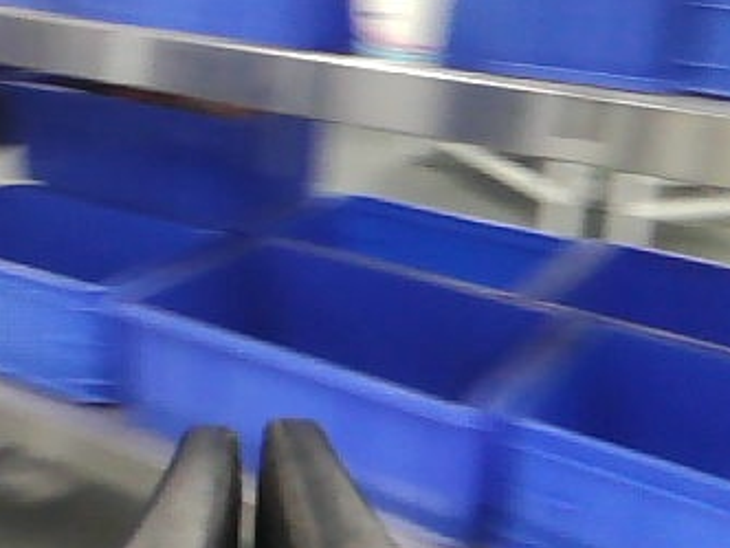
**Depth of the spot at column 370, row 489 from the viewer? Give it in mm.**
1171

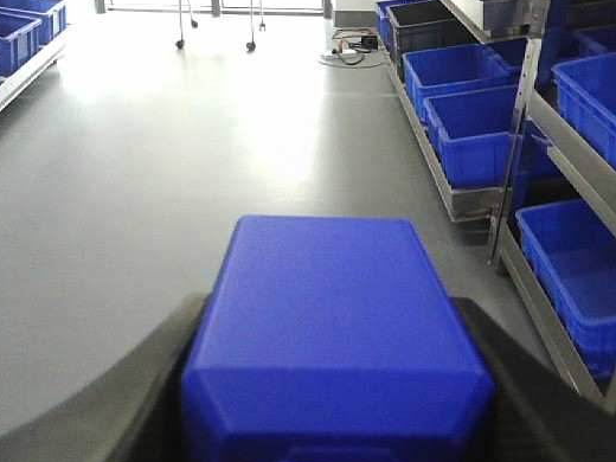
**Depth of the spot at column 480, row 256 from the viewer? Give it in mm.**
1766

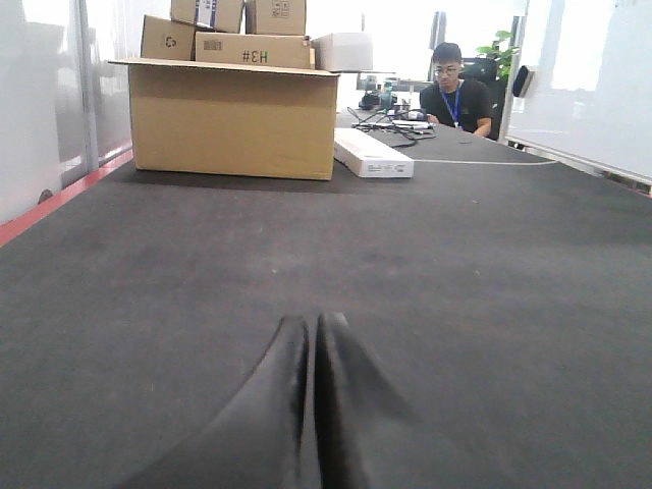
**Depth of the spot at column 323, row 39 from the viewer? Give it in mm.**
1041

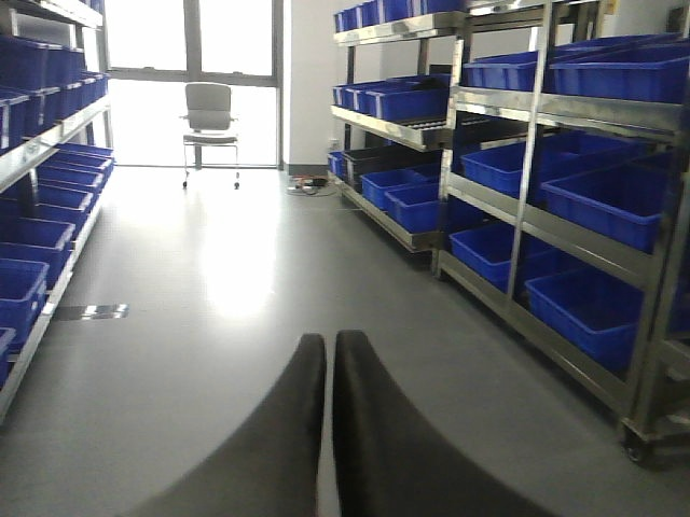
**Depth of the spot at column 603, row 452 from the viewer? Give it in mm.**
1527

